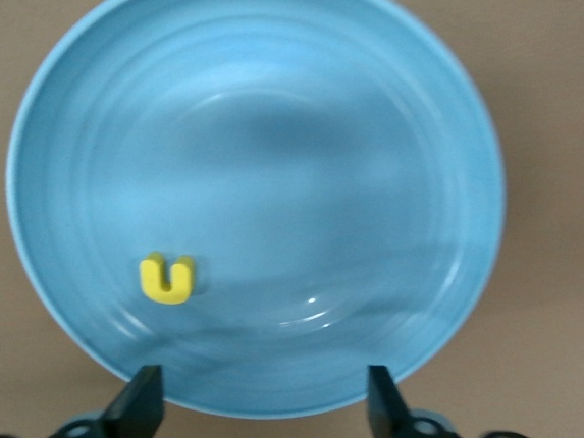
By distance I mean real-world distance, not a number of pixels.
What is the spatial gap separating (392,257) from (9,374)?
0.215 metres

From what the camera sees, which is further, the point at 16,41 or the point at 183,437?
the point at 183,437

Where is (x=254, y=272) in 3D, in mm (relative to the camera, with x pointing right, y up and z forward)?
(-18, -25, 186)

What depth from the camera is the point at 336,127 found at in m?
0.162

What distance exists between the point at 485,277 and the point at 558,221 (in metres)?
0.054

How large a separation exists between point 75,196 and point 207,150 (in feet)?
0.188

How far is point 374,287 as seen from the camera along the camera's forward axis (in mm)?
188

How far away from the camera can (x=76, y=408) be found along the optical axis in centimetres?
22.3

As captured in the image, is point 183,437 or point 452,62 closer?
point 452,62

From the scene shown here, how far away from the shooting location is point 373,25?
138mm

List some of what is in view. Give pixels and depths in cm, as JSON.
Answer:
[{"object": "blue plate", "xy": [450, 103], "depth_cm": 14.7}, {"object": "yellow u-shaped letter", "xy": [167, 277], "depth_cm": 18.5}]

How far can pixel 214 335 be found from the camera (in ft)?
0.646

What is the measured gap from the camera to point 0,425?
22.6cm

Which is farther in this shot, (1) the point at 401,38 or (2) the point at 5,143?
(2) the point at 5,143

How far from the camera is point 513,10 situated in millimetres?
154

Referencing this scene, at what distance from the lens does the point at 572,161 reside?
0.177m

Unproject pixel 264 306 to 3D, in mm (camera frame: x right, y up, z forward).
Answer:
(-13, -43, 193)

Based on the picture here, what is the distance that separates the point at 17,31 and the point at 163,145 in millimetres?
68
